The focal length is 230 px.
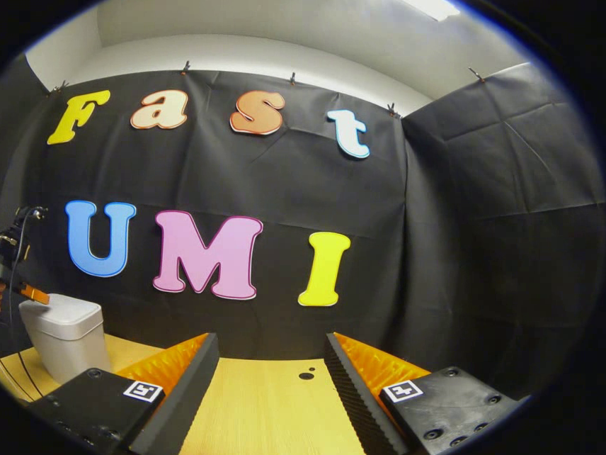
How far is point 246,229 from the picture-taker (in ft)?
2.355

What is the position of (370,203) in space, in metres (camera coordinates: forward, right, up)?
(0.870, 0.270, 0.107)

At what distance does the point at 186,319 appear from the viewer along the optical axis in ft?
2.234

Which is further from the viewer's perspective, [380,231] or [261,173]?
[380,231]

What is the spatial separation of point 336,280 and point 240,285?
13.92 inches

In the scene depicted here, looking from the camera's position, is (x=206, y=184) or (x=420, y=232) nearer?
(x=206, y=184)

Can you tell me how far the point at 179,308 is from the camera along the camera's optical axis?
0.672m

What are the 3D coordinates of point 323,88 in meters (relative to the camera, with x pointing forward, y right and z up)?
(0.890, 0.124, 0.745)

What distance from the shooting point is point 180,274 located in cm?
66.9

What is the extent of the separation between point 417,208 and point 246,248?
74.2 centimetres

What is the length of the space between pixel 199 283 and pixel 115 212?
1.398ft

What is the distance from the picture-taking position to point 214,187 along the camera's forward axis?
69.3 cm

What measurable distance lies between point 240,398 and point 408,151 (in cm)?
138.9

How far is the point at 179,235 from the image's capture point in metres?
0.660

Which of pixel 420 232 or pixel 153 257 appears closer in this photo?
pixel 153 257

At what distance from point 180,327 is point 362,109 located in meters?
1.336

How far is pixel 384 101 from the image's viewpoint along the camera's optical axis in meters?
1.107

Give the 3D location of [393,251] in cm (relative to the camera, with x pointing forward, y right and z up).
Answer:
(90.7, 39.1, -10.9)

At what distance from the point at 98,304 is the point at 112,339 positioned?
0.657ft

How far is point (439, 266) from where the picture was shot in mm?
812

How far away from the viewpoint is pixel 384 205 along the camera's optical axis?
89.3 cm
